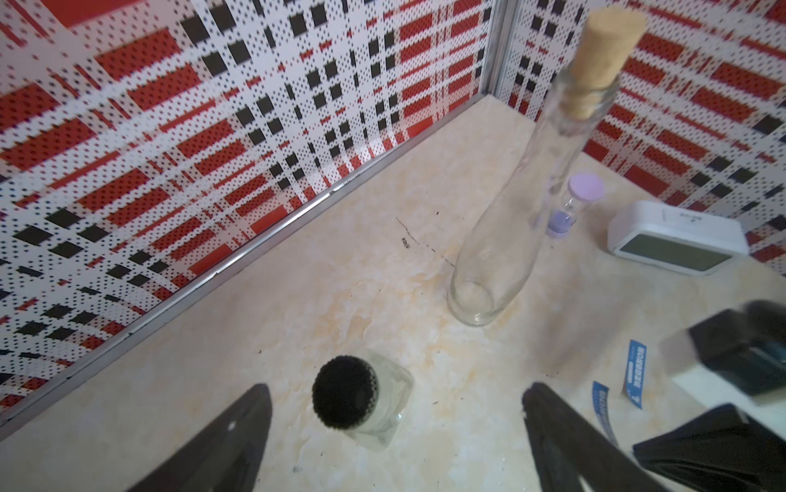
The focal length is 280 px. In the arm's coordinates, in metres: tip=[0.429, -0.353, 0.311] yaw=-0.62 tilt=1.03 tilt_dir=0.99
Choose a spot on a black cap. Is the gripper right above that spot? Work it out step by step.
Black cap: pixel (344, 396)
Spot straight below the gripper: (417, 419)
Gap right in the picture: about -0.025 m
Gap up in the picture: about 0.003 m
Picture right, in the arm's axes = (cos(yaw), sin(yaw)) = (cos(-0.62), sin(-0.62)) = (0.814, -0.581)
Picture up, in the arm's axes = (-sin(yaw), cos(yaw)) = (0.581, 0.814)
Move = gap right * picture right + gap up * picture up = -0.025 * (0.814, -0.581) + 0.003 * (0.581, 0.814) = (-0.019, 0.017) m
Target = tip + move = (0.429, -0.353) + (-0.019, 0.017) = (0.410, -0.336) m
Length of the move = sqrt((-0.019)^2 + 0.017^2) = 0.025 m
Lined up (within 0.02 m)? 0.025 >= 0.02, so no
